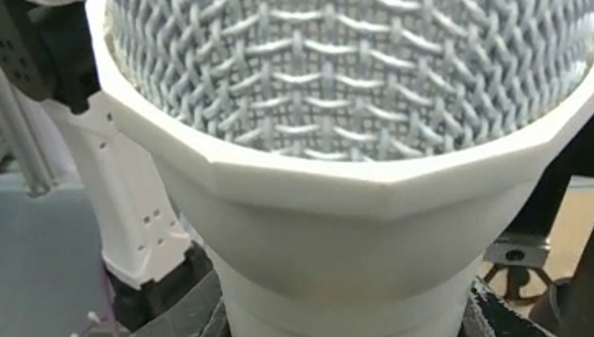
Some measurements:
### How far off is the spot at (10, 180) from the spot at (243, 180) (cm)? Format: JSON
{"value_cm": 101.6}

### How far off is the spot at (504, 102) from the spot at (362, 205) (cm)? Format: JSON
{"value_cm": 1.7}

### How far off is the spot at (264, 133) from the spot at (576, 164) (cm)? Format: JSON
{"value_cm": 13.9}

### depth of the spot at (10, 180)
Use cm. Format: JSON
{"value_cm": 100.9}

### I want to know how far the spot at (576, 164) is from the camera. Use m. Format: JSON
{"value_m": 0.185}

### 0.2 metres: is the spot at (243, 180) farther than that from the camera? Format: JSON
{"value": false}

